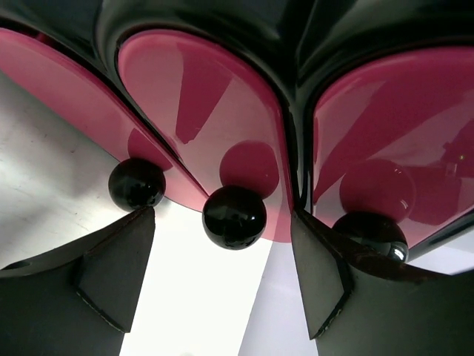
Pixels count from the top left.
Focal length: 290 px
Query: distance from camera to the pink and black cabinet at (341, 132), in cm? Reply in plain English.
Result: About 7.5 cm.
